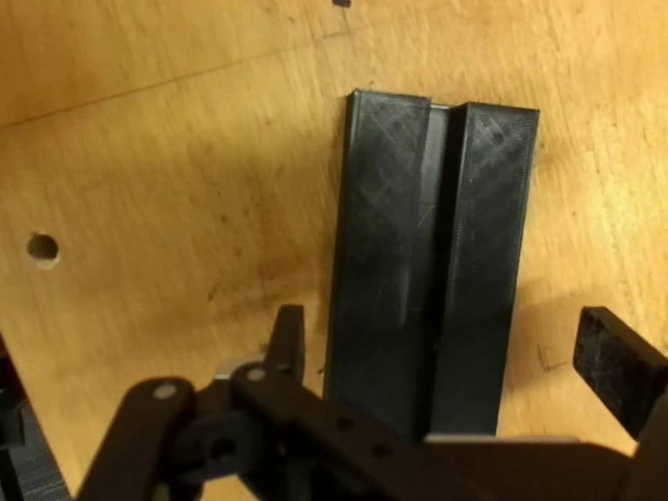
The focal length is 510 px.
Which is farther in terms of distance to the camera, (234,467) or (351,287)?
(351,287)

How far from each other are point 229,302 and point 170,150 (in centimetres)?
5.6

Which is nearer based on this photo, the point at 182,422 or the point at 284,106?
the point at 182,422

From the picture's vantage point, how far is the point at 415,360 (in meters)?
0.186

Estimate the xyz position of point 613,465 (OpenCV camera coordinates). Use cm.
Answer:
(4.9, 3.7, 8.8)

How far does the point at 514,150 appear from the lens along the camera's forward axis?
0.570 ft

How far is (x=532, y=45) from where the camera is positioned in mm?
182

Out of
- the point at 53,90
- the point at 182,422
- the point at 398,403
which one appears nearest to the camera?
the point at 182,422

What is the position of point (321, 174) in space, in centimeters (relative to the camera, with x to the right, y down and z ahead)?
(-0.4, -2.7, 18.0)

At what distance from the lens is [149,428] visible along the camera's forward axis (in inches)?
3.81

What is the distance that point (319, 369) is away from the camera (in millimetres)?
190

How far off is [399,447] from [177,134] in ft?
0.426

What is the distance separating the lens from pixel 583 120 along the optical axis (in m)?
0.187

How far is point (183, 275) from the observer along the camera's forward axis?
0.180 meters

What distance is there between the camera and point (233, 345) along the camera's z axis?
0.185 metres

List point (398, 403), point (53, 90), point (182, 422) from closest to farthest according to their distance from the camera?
1. point (182, 422)
2. point (53, 90)
3. point (398, 403)

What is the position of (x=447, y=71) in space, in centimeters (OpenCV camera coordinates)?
(4.0, -6.3, 18.0)

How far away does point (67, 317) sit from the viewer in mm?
178

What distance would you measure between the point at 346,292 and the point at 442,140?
6.3 cm

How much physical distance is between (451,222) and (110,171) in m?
0.116

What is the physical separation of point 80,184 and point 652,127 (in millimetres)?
207

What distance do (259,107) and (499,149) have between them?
83 mm

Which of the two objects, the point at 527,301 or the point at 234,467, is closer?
the point at 234,467
